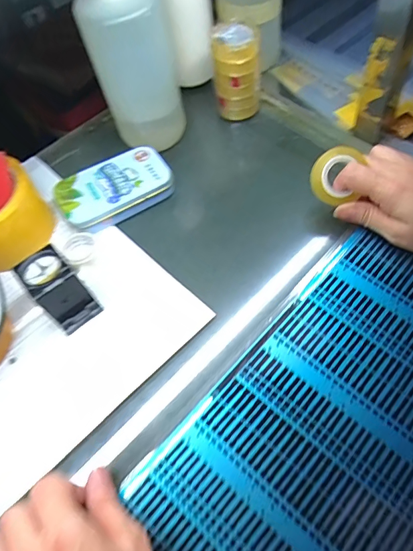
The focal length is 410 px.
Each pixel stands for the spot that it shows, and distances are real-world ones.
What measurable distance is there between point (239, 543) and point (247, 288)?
1.121ft

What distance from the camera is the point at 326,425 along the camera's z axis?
28.1 cm

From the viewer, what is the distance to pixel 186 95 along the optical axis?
0.515m

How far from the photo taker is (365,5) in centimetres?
48.6

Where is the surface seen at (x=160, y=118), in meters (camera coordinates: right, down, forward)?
(-0.046, -0.161, 0.431)

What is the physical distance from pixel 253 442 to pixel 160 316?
0.435ft

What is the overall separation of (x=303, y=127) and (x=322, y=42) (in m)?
0.141

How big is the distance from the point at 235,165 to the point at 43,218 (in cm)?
22.7

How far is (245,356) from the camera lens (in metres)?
0.317

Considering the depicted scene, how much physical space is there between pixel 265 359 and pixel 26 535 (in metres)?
0.187

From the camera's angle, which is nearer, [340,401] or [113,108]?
[340,401]

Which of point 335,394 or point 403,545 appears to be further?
point 335,394

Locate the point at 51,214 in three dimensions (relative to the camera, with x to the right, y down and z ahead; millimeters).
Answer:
(-154, -60, 422)

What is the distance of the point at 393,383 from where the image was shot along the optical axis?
0.949 ft

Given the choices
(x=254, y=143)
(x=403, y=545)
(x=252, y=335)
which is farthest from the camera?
(x=254, y=143)

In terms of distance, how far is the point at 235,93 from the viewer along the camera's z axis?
44.2 cm

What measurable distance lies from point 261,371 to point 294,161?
253 millimetres

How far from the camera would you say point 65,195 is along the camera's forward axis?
0.406 m

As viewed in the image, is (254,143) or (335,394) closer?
(335,394)

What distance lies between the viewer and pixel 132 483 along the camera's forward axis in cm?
27.9

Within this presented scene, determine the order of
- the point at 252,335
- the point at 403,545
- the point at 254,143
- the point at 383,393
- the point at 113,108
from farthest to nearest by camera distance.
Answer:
the point at 254,143
the point at 113,108
the point at 252,335
the point at 383,393
the point at 403,545

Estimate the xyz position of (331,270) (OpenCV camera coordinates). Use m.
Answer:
(0.109, -0.004, 0.347)

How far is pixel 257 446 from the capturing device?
0.280 metres
